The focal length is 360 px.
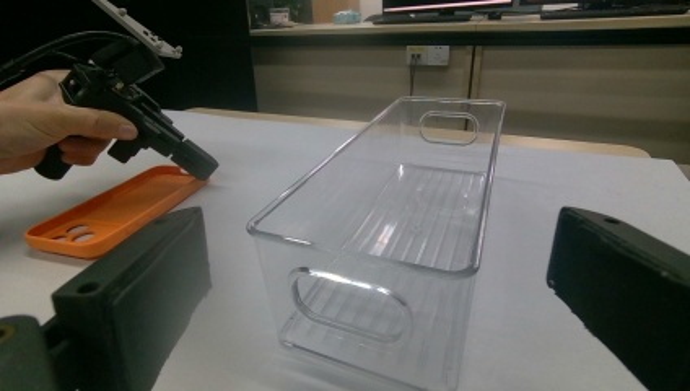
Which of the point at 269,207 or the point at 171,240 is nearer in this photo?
the point at 171,240

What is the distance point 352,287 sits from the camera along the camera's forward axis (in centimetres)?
16.1

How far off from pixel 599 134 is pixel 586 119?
0.258 ft

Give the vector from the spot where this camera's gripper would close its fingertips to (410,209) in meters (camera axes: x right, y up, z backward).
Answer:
(0.048, -0.006, -0.190)

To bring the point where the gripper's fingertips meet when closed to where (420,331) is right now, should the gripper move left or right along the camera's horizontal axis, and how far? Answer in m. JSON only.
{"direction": "right", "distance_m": 0.022}

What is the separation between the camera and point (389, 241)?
0.870 ft

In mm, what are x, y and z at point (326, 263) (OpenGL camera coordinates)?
(-7, -28, -144)

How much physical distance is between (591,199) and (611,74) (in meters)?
1.273

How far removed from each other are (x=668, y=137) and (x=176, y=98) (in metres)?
1.839

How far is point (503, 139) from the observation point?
49.8 centimetres

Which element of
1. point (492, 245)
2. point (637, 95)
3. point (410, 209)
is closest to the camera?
point (492, 245)

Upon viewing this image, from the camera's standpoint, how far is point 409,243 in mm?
261

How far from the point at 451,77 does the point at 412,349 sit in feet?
4.819

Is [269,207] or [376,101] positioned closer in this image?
[269,207]

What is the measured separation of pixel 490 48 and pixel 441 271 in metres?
1.462

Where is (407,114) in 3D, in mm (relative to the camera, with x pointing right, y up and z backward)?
(64, 80, -356)

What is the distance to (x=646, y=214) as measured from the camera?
0.279m

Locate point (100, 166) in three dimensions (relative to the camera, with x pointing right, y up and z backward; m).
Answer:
(-0.302, 0.034, -0.434)

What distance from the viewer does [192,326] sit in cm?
20.4

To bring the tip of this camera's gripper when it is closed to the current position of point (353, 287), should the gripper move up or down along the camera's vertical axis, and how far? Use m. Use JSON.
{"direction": "down", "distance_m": 0.035}

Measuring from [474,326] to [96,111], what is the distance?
1.060 feet

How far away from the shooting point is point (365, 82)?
5.196 ft

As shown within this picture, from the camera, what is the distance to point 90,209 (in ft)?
1.068

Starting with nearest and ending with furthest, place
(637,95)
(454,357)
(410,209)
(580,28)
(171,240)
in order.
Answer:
(171,240)
(454,357)
(410,209)
(580,28)
(637,95)

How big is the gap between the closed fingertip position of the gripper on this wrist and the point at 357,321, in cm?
7.2

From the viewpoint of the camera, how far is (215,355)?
18.5 cm

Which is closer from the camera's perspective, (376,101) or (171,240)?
(171,240)
